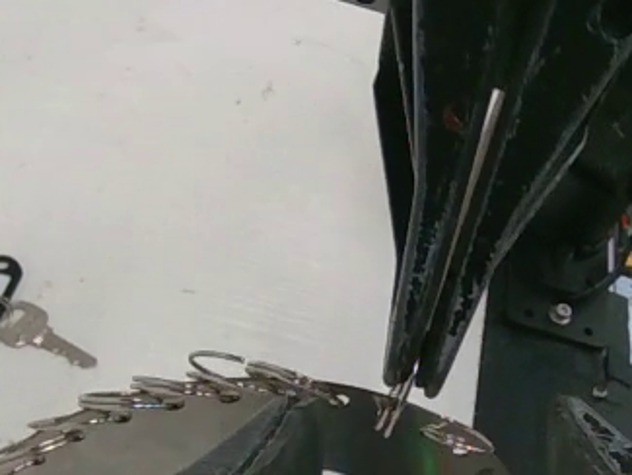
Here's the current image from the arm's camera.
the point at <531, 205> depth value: 0.15 m
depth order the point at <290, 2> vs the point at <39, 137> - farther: the point at <290, 2>
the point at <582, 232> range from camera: 0.52 m
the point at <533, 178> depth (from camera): 0.14 m
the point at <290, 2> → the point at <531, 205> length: 0.51 m
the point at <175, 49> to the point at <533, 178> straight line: 0.46 m
